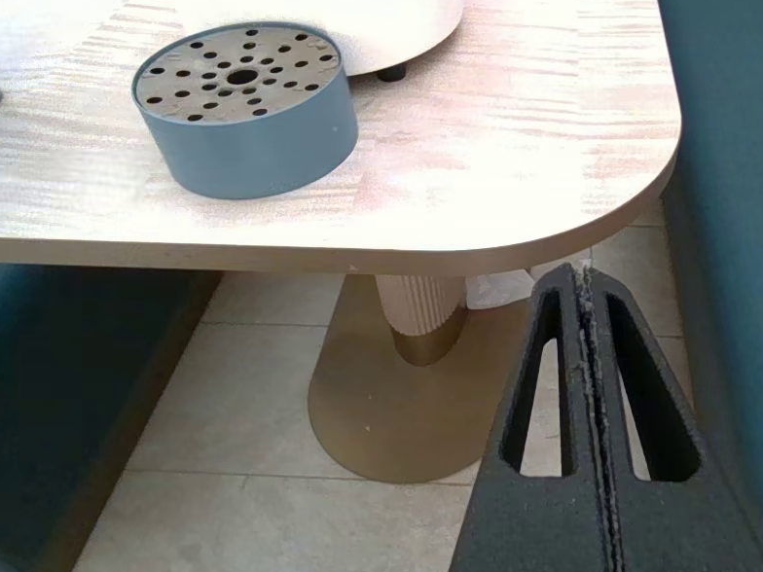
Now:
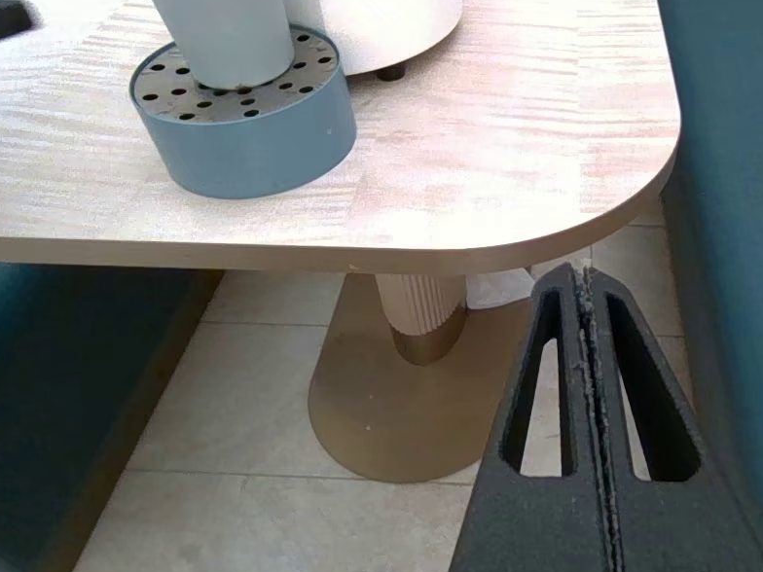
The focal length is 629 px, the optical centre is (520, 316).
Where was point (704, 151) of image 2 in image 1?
[704, 150]
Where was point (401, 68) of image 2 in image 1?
[402, 69]
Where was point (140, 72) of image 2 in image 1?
[141, 73]
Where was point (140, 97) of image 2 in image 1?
[143, 99]
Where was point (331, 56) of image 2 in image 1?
[332, 55]
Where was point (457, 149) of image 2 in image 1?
[458, 150]
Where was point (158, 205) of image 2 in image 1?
[158, 206]
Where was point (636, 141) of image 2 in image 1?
[637, 142]
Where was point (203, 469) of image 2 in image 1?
[203, 469]
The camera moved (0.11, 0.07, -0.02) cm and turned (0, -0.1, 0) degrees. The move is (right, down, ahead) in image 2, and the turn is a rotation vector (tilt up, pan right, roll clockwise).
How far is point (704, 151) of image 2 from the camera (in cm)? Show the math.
Same point in image 1: (704, 150)
Lens distortion: small
Without the rotation = (704, 150) rotated by (0, 0.1, 0) degrees = (705, 150)
Parallax in x = 705 − 704 = 1 px, too small to triangulate
Depth ≈ 90.1 cm
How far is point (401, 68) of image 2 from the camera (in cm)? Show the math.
Same point in image 1: (402, 69)
Lens distortion: small
Without the rotation = (402, 69) rotated by (0, 0.1, 0) degrees = (403, 69)
Parallax in x = 403 − 401 = 2 px, too small to triangulate
Depth ≈ 44.7 cm
